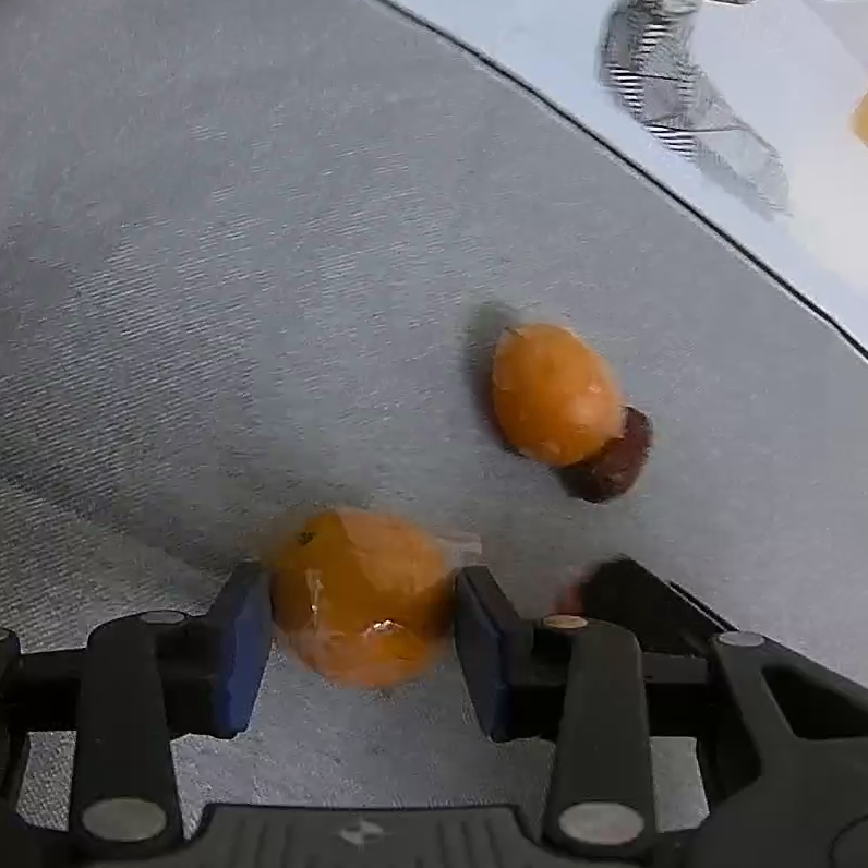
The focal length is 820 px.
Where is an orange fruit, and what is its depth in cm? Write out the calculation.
Location: (358, 582)
Opposite edges: (360, 510), (360, 685)
Apparent size = 685 − 510 = 175 px
Real size ≈ 3.5 cm
Depth = focal length × real size ÷ apparent size = 820 × 3.5 ÷ 175 = 16.4 cm
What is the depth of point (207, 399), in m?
0.200
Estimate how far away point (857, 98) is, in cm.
35.6
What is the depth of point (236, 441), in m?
0.200
